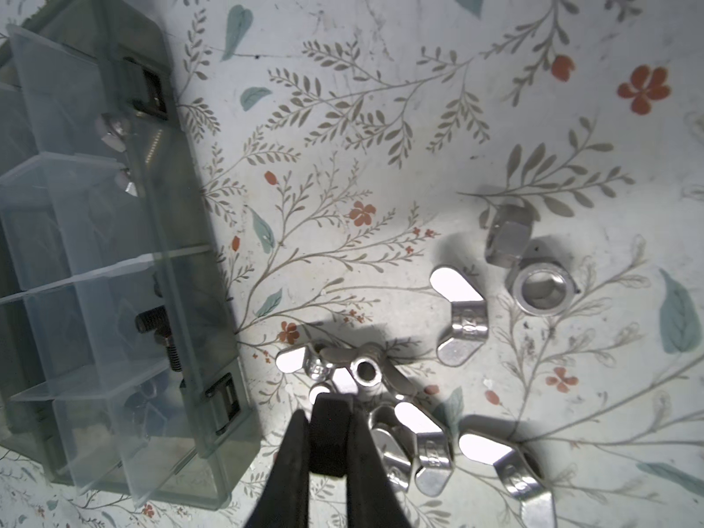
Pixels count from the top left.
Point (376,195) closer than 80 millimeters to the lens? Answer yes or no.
no
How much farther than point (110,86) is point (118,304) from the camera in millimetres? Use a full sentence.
Taking point (110,86) as the reference, point (118,304) is farther away by 39 millimeters.
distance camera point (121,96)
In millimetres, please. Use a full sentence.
Looking through the camera, point (121,96) is about 152 millimeters away.
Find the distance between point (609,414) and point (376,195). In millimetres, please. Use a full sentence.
From point (609,414) to point (376,195) it is 151 millimeters.
